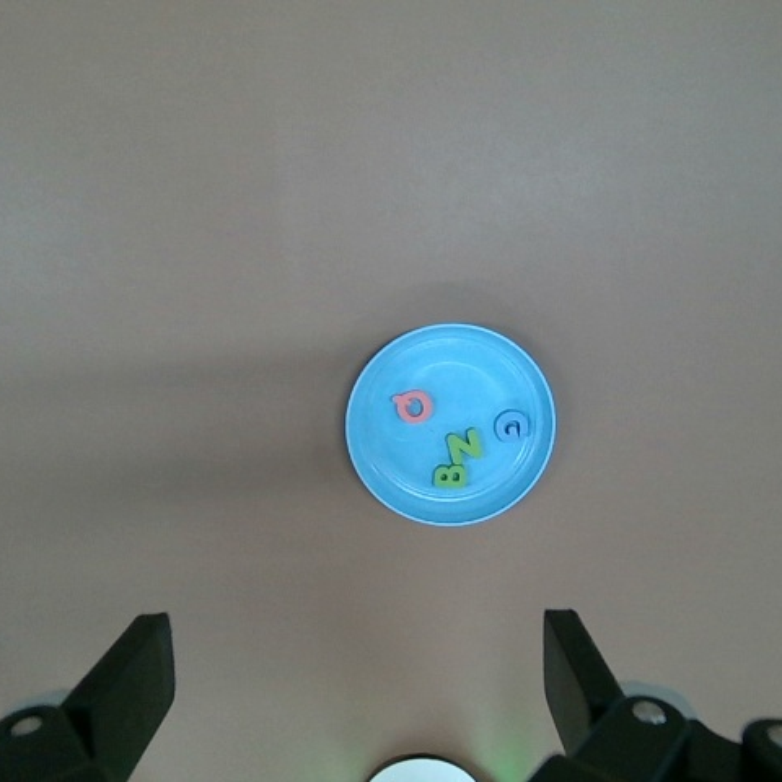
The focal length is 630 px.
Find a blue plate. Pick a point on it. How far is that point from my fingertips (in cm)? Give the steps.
Where the fingertips would meet: at (358, 623), depth ≈ 16.4 cm
Blue plate: at (452, 406), depth ≈ 61.4 cm
Forward = object depth − fingertip depth = 61.4 − 16.4 = 45.0 cm
Right of the fingertips ≈ 6.2 cm
Down from the fingertips ≈ -4.7 cm
Total distance = √(forward² + right² + down²) = √(45.0² + 6.2² + (-4.7)²) = 45.7 cm
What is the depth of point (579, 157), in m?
0.569
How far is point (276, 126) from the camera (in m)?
0.563
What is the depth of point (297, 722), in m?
0.693
